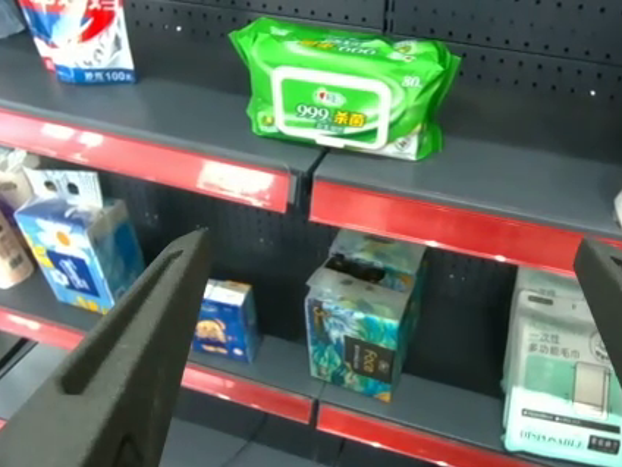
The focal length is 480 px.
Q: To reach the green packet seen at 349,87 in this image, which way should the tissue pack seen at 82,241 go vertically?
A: up
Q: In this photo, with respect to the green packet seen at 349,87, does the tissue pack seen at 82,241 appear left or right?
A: left
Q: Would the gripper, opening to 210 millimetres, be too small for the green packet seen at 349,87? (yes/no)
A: no
